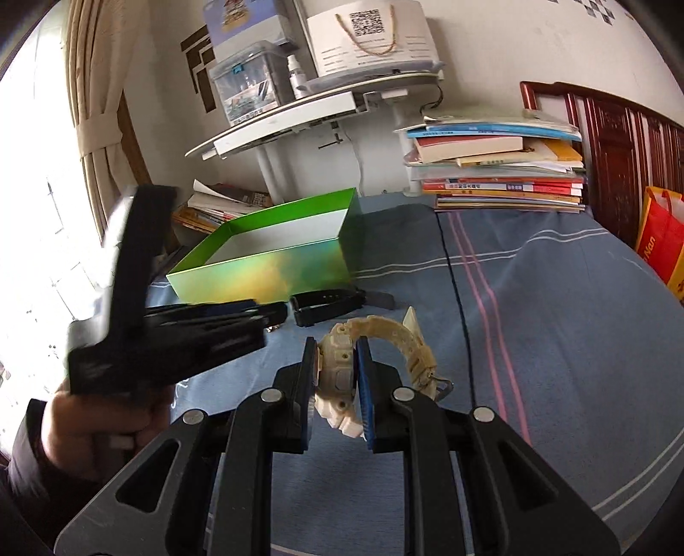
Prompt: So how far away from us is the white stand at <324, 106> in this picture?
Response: roughly 30.8 centimeters

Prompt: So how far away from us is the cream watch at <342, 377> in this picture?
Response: roughly 10.8 centimeters

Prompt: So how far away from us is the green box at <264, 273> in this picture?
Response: roughly 30.3 centimeters

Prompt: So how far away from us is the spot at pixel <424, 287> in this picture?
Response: roughly 28.1 centimeters

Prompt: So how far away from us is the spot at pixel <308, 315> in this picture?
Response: roughly 26.4 centimeters

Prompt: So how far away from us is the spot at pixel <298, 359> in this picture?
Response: roughly 24.1 centimeters

